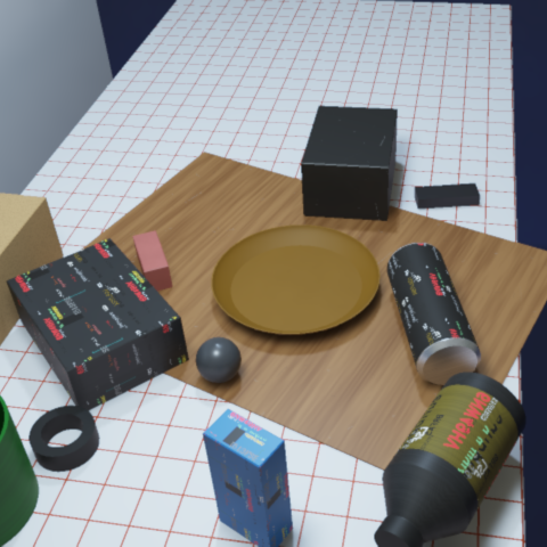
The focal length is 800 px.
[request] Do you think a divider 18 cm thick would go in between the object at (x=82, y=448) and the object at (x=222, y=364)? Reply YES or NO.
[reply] NO
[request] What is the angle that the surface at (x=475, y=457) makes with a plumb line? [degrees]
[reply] 51°
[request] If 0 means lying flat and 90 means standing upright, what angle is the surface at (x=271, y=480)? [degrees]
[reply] 90°
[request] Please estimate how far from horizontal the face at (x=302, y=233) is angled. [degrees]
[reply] 41°
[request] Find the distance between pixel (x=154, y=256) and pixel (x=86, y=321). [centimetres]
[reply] 12 cm
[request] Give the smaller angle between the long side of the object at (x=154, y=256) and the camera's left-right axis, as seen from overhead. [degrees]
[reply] 72°
